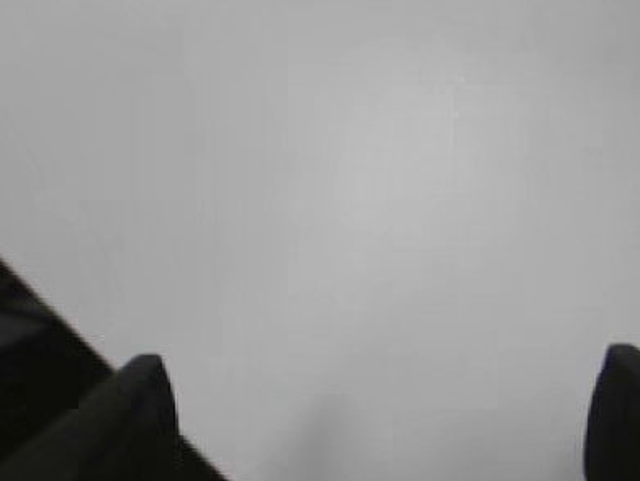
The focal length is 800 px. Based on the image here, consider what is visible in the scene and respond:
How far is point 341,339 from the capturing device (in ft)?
0.617

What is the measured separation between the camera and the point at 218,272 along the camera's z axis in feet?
0.644

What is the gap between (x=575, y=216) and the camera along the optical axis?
7.08 inches

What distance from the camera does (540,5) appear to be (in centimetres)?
18.7

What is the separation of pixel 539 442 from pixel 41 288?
0.125 m

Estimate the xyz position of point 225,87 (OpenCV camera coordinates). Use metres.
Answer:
(-0.023, -0.038, 0.201)

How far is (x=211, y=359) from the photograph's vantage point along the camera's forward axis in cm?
19.4

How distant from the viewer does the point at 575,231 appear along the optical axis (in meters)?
0.179

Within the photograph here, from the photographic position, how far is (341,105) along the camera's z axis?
0.194 metres

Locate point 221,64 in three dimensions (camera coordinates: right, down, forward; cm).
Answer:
(-2.4, -4.3, 20.2)

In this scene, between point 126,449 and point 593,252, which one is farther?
point 593,252

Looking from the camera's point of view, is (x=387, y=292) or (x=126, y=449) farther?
(x=387, y=292)

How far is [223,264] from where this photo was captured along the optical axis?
7.72 inches

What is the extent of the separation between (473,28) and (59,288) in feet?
0.390

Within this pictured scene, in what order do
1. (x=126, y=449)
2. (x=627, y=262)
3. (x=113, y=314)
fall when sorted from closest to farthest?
(x=126, y=449), (x=627, y=262), (x=113, y=314)

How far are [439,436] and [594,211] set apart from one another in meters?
0.062

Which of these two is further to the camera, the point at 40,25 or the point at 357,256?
the point at 40,25

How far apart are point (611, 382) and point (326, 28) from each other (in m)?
0.121

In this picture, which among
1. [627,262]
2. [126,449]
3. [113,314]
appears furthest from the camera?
[113,314]

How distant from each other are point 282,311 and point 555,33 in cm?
9.2

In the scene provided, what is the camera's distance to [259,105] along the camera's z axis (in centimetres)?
19.8

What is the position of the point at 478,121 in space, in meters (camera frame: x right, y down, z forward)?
(0.037, -0.028, 0.187)

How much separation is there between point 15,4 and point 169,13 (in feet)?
0.135
